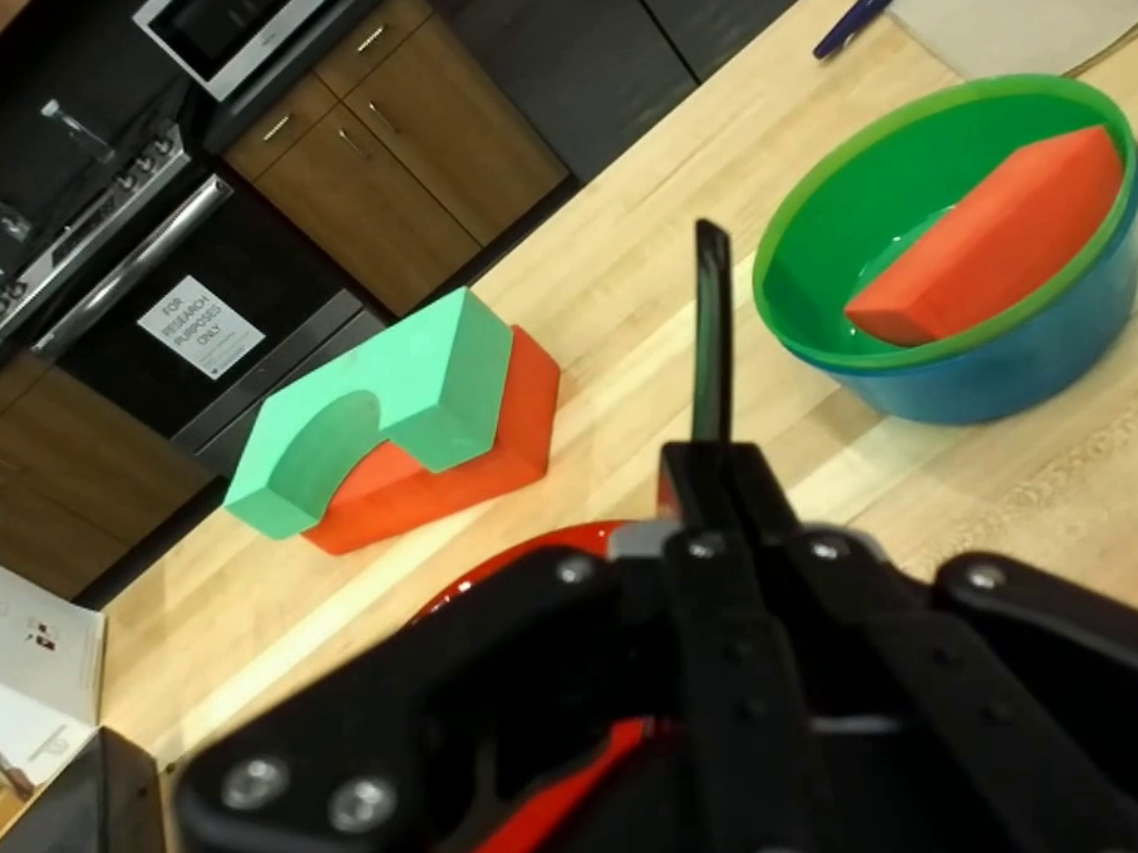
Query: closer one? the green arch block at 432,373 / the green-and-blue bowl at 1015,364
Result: the green-and-blue bowl
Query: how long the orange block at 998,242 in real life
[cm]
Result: about 8.2 centimetres
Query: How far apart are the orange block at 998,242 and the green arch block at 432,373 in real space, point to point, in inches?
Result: about 9.1 inches
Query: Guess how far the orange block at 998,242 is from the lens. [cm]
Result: about 26.6 centimetres
